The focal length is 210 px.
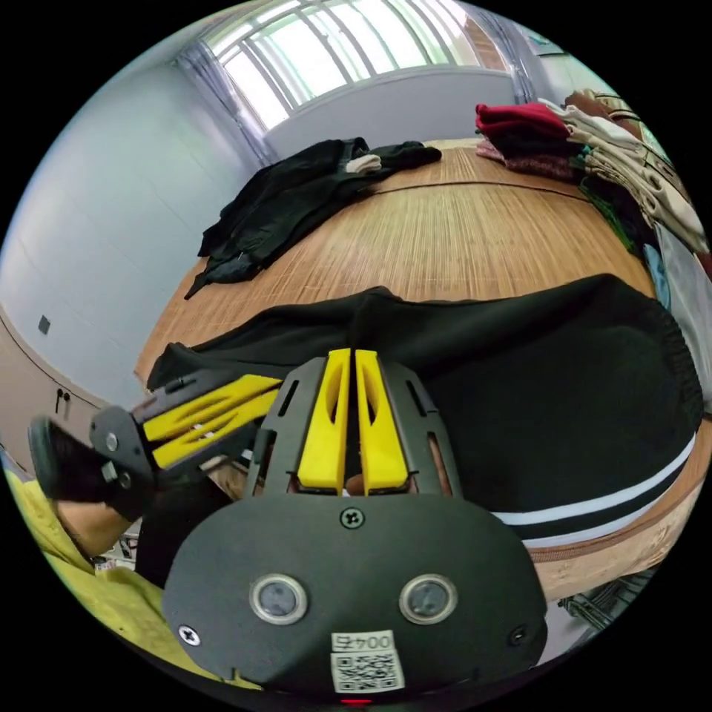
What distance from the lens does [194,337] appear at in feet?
1.848

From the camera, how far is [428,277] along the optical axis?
30.4 cm

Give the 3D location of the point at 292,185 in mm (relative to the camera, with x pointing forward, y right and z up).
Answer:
(574, -239, 644)

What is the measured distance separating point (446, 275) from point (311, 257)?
1.134 feet

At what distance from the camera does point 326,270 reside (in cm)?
42.6

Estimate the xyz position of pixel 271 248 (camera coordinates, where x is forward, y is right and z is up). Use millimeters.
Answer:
(548, -263, 348)

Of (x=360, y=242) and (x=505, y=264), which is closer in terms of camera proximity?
(x=505, y=264)

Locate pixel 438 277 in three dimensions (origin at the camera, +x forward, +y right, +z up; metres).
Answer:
(0.296, 0.128, 0.134)

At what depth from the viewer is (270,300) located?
456 millimetres

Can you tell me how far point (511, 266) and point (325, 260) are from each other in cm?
38.1

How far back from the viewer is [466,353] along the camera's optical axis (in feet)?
0.619

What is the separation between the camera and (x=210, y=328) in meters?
0.533

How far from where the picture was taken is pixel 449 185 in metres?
0.429

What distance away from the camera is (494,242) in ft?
0.927

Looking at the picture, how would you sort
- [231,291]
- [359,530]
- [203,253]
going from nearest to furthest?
[359,530]
[231,291]
[203,253]

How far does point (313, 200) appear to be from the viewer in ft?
1.801

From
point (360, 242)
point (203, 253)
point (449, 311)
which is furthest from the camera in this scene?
point (203, 253)

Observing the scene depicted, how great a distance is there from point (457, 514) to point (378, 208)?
648mm

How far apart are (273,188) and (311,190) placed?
219 mm

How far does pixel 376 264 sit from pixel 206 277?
0.845 m

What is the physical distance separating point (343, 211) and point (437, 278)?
47.0 cm

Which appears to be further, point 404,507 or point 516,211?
point 516,211

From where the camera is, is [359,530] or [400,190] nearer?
[359,530]
